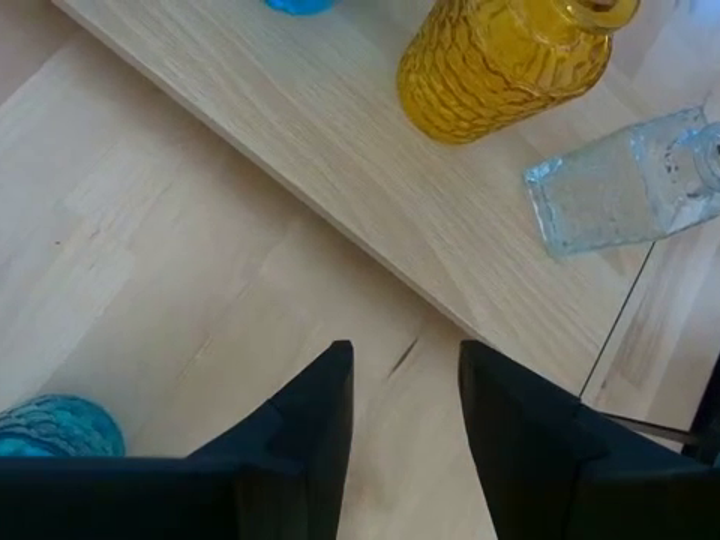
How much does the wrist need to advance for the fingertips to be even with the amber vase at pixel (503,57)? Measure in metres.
~0.10 metres

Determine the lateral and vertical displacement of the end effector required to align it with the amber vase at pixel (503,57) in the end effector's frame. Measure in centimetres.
right: 4 centimetres; up: 7 centimetres

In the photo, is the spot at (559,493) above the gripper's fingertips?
no

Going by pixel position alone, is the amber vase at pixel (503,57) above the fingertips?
yes

